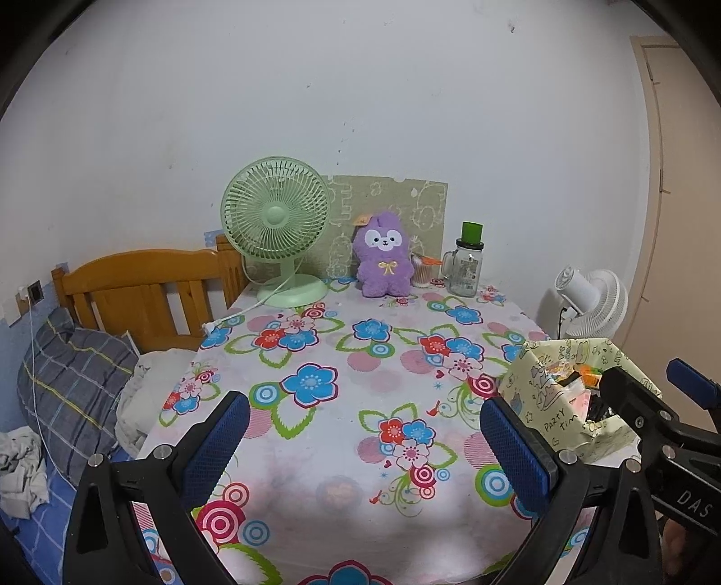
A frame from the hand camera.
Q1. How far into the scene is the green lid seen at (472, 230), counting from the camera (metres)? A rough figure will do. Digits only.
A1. 0.62

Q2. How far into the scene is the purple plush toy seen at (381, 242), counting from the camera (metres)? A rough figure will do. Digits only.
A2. 0.66

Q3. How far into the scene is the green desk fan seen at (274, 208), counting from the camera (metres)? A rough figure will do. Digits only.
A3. 0.47

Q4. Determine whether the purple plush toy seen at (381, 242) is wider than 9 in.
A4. no

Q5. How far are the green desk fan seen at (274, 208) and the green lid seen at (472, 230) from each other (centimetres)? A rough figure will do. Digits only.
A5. 46

